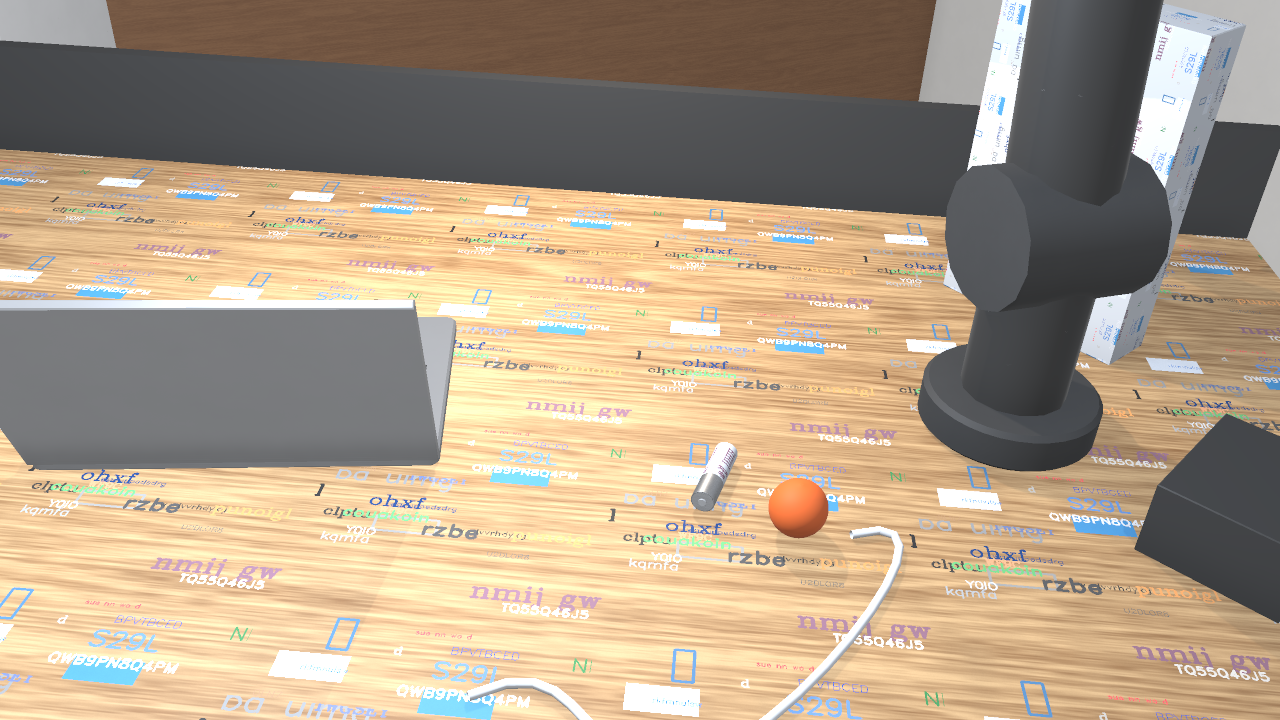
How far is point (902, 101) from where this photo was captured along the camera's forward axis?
125.6cm

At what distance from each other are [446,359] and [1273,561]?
64.0 centimetres

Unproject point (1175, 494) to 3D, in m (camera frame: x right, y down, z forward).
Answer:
(0.369, 0.093, 0.783)

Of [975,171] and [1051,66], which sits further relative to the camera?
[975,171]

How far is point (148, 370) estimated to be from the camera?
756 mm

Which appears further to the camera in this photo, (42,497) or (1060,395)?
(1060,395)

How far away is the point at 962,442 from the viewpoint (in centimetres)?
90.0

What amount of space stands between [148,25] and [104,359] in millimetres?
2382

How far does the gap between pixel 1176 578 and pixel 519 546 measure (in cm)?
46.2

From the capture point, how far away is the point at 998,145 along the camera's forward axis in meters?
1.043

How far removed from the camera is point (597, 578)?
777 mm

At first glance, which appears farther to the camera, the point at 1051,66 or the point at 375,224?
the point at 375,224

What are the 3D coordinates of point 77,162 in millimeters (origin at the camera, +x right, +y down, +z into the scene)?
(-651, -229, 1316)

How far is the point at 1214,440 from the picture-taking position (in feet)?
2.742

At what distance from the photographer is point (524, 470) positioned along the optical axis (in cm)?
87.3

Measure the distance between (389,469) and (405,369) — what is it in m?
0.129

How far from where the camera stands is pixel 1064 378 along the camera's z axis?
34.97 inches
